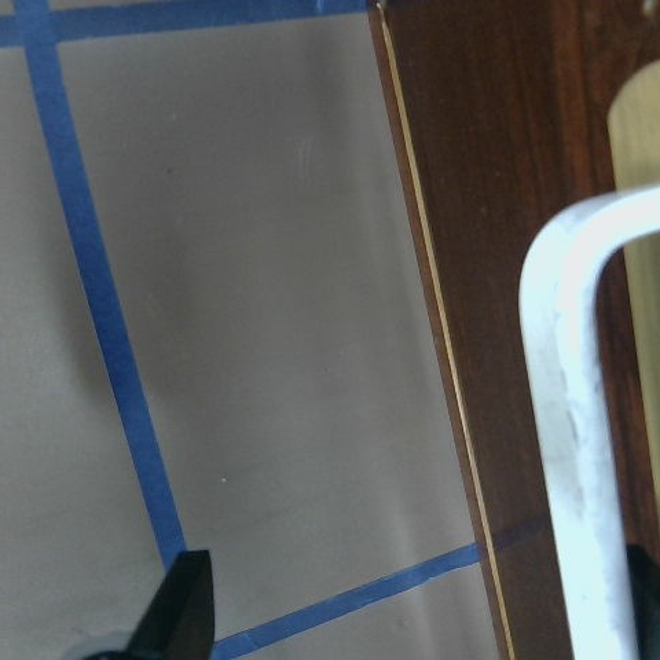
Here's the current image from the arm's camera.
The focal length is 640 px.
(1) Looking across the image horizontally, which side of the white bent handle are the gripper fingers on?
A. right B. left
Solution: B. left
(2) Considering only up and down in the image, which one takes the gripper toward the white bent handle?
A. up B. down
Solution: A. up
